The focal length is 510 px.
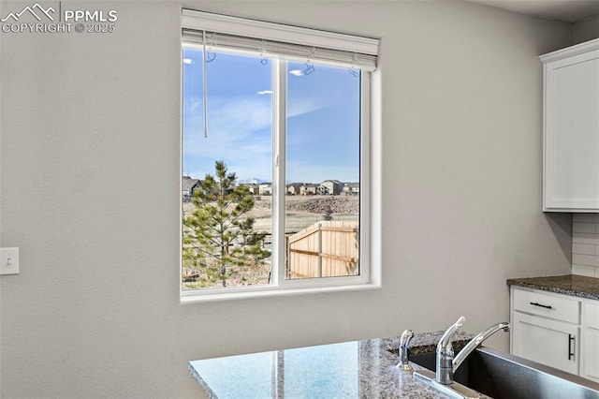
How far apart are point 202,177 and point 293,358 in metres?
1.30

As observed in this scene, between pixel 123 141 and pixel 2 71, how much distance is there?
1.80 feet

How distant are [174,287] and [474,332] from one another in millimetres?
1892

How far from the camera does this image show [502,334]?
11.0 ft

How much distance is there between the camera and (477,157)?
3275mm

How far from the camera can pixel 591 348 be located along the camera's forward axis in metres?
2.85

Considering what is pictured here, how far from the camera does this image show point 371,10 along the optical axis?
2.93 m

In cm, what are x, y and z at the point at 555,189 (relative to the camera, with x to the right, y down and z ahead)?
(170, -7, 342)

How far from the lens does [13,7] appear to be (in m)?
2.16

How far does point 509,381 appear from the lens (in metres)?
1.62

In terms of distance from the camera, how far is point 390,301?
297cm

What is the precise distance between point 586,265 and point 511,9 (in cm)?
181

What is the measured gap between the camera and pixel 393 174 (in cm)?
299

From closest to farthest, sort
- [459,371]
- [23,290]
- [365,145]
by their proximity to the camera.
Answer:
[459,371] → [23,290] → [365,145]

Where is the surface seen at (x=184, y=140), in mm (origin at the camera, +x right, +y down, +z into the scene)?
(-587, -304, 2633)

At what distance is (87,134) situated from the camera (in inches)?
89.7

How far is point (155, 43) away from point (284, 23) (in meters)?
0.69

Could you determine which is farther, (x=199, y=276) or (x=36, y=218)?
(x=199, y=276)

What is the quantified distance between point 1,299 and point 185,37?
144cm

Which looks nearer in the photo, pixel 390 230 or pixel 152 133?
pixel 152 133

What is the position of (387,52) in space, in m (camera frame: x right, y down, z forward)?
(0.51, -0.85, 2.98)

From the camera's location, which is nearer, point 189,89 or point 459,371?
point 459,371

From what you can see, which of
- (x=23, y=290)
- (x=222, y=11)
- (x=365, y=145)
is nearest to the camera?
(x=23, y=290)
